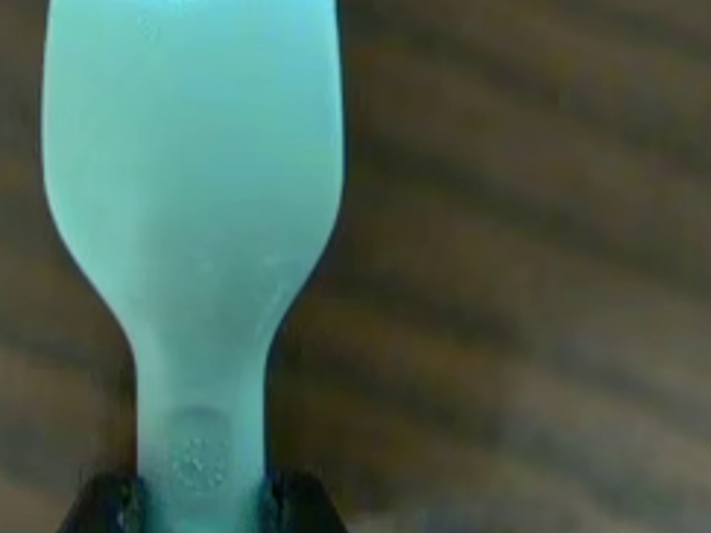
> Guess how far point (98, 95) is from the lens. (in centimeters)
8.0
> camera to point (133, 423) distance pls
(in centimeters)
9.5
> How far is point (21, 294) from me, looking through this camera? (in centimeters)
9.0
